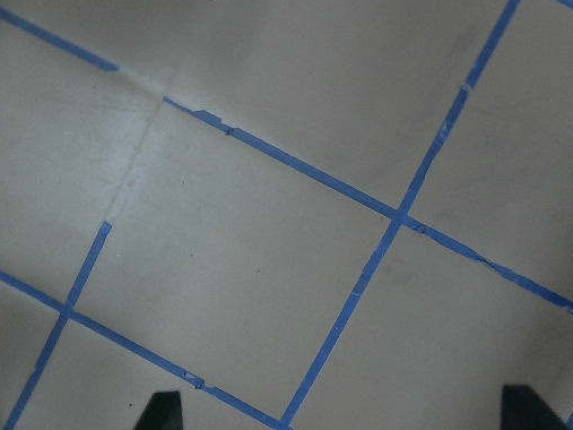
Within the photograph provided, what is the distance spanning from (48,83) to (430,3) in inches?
14.50

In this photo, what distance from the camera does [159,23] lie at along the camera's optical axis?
19.55 inches

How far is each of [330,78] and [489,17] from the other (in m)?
0.151

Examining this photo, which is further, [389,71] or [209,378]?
[209,378]

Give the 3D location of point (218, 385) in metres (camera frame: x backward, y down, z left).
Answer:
(-0.526, 0.169, 0.067)

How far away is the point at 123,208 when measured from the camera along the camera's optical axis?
518 millimetres

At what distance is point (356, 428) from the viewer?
51.5cm

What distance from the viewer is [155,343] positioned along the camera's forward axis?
1.735 ft

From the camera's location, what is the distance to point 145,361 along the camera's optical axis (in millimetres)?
532

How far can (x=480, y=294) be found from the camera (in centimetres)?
49.0

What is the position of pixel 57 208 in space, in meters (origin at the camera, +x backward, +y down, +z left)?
(-0.526, -0.006, 0.227)

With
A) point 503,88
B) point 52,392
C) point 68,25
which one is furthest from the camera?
point 52,392

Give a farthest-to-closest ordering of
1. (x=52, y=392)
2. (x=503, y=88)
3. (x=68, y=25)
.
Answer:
(x=52, y=392), (x=68, y=25), (x=503, y=88)

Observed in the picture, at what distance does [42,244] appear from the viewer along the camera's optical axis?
53.1 cm

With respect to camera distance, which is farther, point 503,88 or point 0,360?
point 0,360

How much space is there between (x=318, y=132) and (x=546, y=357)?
300 mm

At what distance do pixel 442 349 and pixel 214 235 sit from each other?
24.4cm

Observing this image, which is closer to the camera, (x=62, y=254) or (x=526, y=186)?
(x=526, y=186)

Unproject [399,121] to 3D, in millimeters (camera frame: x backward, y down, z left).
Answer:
(-482, -86, -104)

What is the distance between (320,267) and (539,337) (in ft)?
0.706

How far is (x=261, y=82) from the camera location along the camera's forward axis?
492 millimetres

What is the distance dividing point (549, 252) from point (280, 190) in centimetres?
25.6

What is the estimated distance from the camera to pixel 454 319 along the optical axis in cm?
49.4
